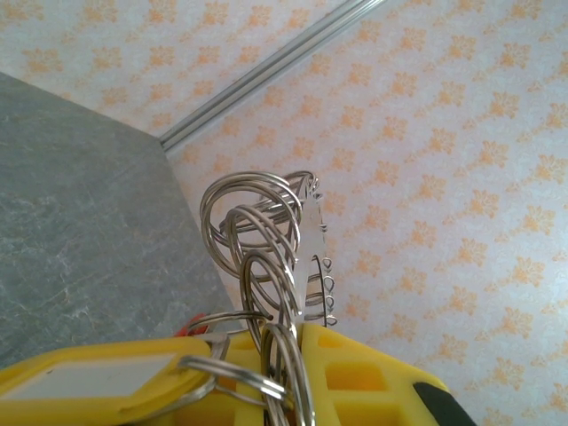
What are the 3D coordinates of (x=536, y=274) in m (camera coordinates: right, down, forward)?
(0.461, 0.109, 0.620)

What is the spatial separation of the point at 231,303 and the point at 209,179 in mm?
300

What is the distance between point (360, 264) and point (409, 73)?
406 mm

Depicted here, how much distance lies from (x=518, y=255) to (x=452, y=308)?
0.15 metres

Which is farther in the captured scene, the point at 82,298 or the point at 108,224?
the point at 108,224

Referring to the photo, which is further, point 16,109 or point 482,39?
point 482,39

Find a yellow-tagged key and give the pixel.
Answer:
(98, 377)

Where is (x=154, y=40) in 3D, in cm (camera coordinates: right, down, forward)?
(-21.6, -30.0, 59.8)

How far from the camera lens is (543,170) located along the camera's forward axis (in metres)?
0.63

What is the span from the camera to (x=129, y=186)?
0.63 meters

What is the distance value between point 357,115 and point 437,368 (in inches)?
20.78

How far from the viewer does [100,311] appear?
437 millimetres

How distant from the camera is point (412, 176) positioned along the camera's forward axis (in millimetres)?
697

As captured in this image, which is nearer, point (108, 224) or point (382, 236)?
point (108, 224)

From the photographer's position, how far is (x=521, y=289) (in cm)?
62.6

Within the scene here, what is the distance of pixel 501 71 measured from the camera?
0.66m

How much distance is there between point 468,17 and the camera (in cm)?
68.2

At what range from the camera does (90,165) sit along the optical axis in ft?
1.85
